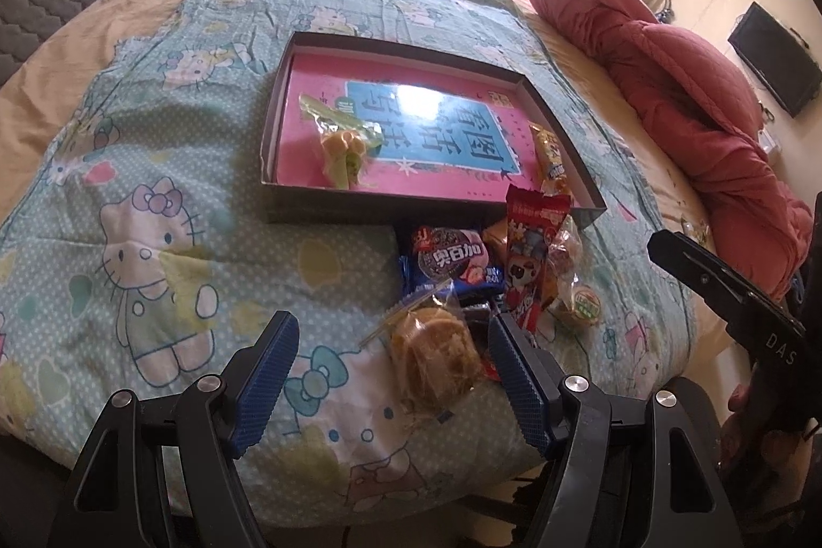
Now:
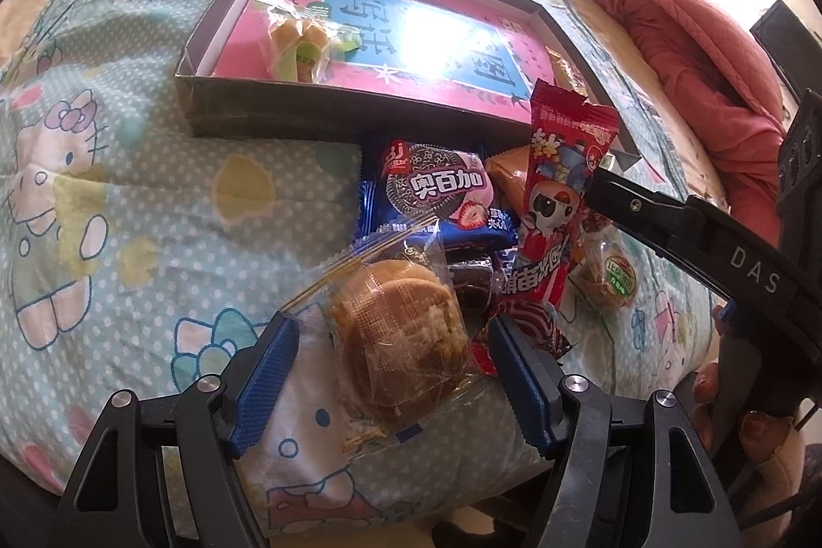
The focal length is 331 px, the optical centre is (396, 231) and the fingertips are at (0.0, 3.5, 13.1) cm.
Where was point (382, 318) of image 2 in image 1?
[426, 343]
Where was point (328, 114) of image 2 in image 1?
[372, 208]
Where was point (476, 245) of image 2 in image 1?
[478, 294]
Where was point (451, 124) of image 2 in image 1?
[457, 207]
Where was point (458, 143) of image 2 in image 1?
[462, 222]
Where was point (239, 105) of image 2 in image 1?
[309, 204]
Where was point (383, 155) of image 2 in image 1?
[412, 237]
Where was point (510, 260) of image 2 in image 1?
[502, 302]
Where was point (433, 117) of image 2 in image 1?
[445, 204]
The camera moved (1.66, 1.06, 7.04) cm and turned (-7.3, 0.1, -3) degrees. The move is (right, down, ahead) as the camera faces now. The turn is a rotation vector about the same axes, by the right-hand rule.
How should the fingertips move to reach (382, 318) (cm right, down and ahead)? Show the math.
Same point in image 1: (426, 343)
Lens distortion: small
Without the rotation = (426, 343) rotated by (7.3, -0.1, 3) degrees = (420, 299)
Parallax in x = 420 - 382 = 38 px
Pixels from centre = 420 - 396 = 24 px
Depth = (focal length × move right - pixels from centre × move ahead) / parallax = (331 × 1.66 - 24 × 7.04) / 38 = (549.46 - 168.96) / 38 = 380.5 / 38 = 10.0 cm
Right of the camera = (x - centre x) × depth / focal length = (382 - 396) × 10.0 / 331 = -0.4 cm
Down from the camera = (y - centre y) × depth / focal length = (318 - 231) × 10.0 / 331 = 2.6 cm
From the fingertips = (right, down, depth) - fingertips = (-0.4, 2.6, 10.0) - (0.0, 3.5, 13.1) = (-0.4, -0.9, -3.1) cm
Between the fingers? maybe
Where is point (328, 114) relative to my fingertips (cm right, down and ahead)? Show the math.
Same point in image 1: (372, 208)
Lens distortion: too large to triangulate
Estimated depth ≈ 14.1 cm
Right of the camera ≈ -3.1 cm
Down from the camera ≈ -5.3 cm
From the fingertips = (right, down, depth) - fingertips = (-3.1, -5.3, 14.1) - (0.0, 3.5, 13.1) = (-3.1, -8.8, 1.0) cm
Between the fingers? no
